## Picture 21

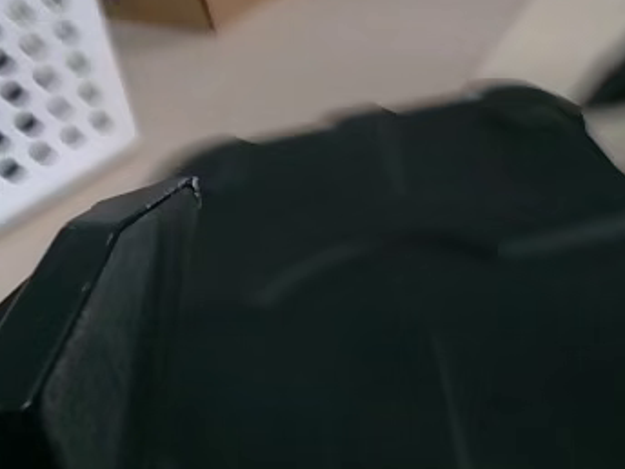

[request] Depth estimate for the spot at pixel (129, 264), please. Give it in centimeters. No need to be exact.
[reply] 8 cm from the camera.
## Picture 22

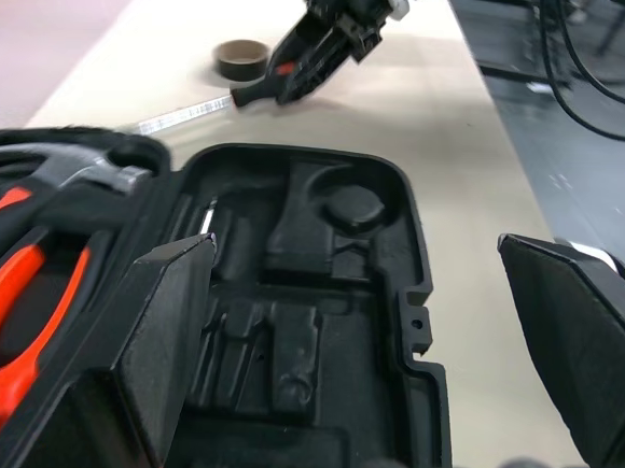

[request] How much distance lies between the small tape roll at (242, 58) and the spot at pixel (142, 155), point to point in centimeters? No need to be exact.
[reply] It's about 18 cm.
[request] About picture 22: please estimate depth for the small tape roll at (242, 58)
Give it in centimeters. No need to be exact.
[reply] Estimated at 40 cm.
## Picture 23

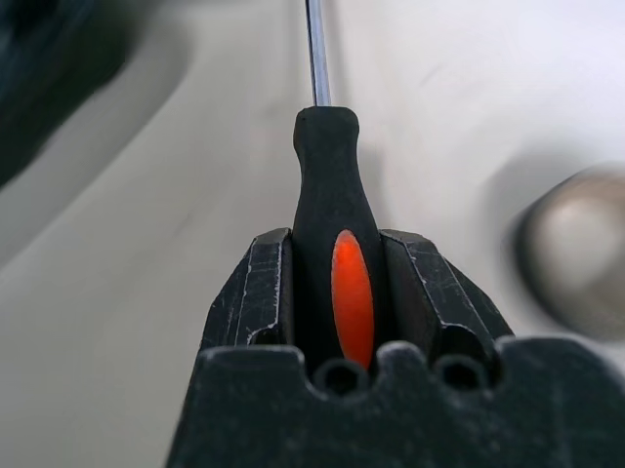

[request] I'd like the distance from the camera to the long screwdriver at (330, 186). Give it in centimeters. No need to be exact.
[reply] Its depth is about 10 cm.
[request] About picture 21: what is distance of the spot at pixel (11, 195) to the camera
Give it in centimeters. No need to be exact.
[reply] 31 cm or so.
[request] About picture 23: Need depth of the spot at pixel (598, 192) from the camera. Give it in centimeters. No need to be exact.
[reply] Maybe 13 cm.
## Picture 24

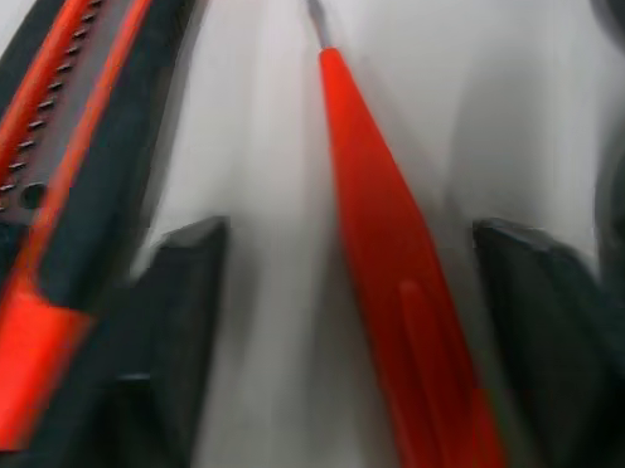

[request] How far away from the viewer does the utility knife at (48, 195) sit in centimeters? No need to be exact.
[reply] It's about 9 cm away.
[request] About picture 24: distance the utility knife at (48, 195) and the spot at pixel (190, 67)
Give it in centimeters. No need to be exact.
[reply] approx 4 cm
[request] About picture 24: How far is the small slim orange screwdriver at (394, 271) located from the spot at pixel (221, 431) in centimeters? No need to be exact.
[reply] roughly 4 cm
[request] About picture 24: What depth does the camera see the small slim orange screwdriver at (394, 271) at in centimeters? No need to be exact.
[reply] It's about 10 cm away.
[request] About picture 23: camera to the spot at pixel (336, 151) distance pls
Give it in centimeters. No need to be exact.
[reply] Maybe 11 cm.
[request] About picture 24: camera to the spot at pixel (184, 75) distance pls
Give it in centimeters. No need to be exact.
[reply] 11 cm.
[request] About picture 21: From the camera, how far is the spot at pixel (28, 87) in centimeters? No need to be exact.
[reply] I'd estimate 30 cm.
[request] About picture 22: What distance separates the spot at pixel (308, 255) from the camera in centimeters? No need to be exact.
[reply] Depth: 22 cm.
